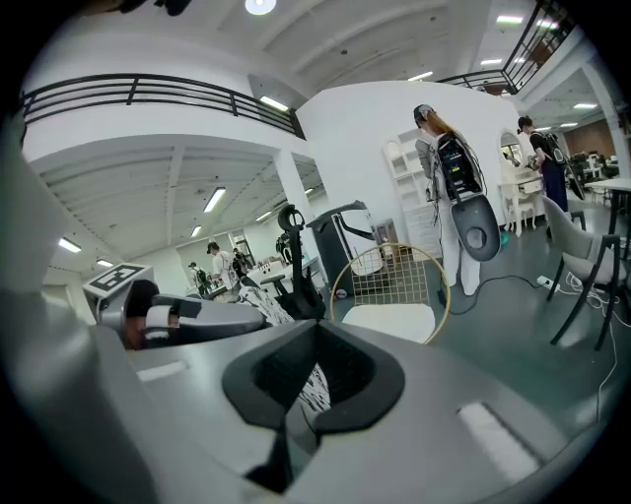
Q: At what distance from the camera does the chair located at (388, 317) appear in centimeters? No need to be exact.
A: 59 centimetres
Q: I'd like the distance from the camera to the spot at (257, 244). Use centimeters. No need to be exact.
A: 582 centimetres
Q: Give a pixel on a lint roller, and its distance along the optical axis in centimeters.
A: I don't see a lint roller.
